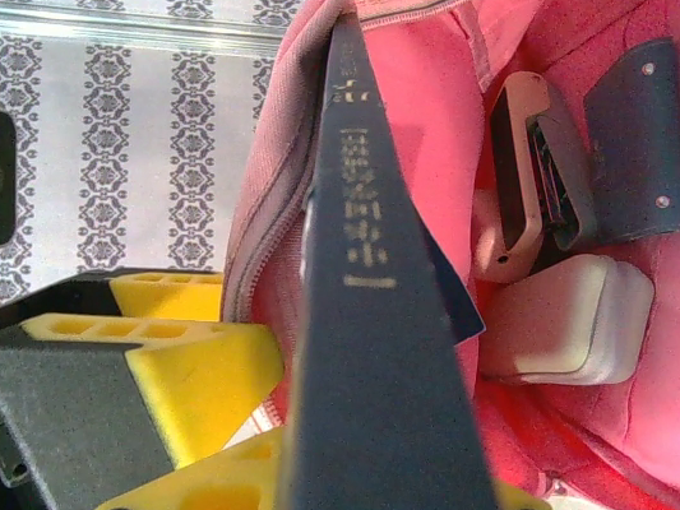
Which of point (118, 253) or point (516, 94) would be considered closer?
point (516, 94)

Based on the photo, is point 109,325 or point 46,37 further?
point 46,37

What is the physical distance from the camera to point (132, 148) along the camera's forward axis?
0.796 m

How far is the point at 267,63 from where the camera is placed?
0.874 m

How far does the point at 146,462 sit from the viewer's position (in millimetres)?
114

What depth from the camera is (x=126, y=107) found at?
2.634 feet

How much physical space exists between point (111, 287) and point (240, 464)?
0.119 metres

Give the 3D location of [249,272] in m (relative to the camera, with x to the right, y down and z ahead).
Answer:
(-0.024, 0.005, 0.135)

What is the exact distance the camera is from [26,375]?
111 millimetres

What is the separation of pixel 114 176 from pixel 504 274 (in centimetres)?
64.9

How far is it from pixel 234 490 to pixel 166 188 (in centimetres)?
79.3

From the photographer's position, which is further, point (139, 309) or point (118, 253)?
point (118, 253)

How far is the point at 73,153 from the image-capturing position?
2.531 ft

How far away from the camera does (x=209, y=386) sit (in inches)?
4.74

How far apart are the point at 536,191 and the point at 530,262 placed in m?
0.050

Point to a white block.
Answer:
[565, 321]

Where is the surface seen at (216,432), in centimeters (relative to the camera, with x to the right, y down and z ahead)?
(-3.0, 4.4, 12.2)

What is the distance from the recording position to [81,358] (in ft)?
0.360
